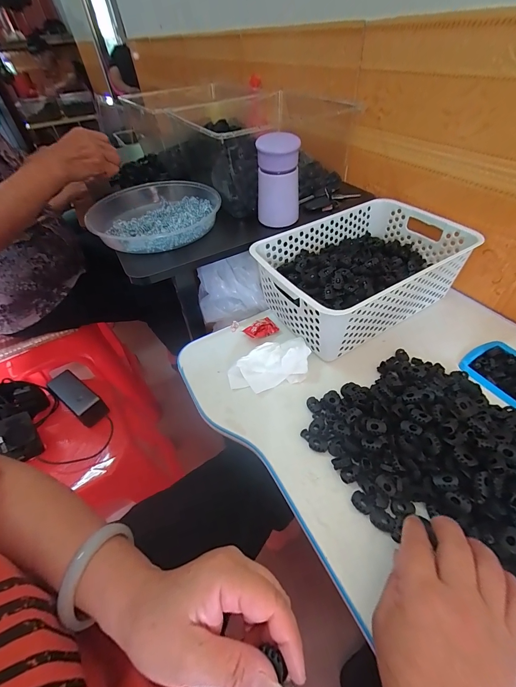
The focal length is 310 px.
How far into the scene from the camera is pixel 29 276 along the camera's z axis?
70.5 centimetres

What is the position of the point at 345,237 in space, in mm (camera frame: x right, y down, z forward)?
(166, -204, 579)

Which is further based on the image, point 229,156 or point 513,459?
point 229,156

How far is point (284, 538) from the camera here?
2.795ft

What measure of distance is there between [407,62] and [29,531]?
0.792 meters

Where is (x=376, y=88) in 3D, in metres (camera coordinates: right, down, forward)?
(0.216, -0.466, 0.538)

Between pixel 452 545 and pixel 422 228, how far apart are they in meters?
0.498

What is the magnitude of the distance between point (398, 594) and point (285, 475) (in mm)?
145

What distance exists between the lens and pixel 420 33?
452 mm

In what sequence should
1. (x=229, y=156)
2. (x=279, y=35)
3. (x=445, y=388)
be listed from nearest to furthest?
(x=445, y=388), (x=229, y=156), (x=279, y=35)

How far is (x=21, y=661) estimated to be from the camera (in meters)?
0.199

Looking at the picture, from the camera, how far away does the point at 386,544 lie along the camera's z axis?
0.304 metres

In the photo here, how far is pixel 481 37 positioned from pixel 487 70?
0.141 ft

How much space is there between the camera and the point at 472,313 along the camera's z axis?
50.8 centimetres

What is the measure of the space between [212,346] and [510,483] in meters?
0.398

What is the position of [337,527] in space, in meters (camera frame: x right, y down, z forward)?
(0.079, 0.181, 0.316)

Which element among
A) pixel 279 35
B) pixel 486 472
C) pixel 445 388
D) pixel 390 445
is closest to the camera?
pixel 486 472

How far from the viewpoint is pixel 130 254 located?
20.73 inches

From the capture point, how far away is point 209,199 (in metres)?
0.608

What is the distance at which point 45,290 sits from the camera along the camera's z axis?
732mm

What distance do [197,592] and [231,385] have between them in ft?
0.839

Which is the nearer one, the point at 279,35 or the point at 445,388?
the point at 445,388

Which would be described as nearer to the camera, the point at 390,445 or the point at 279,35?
the point at 390,445
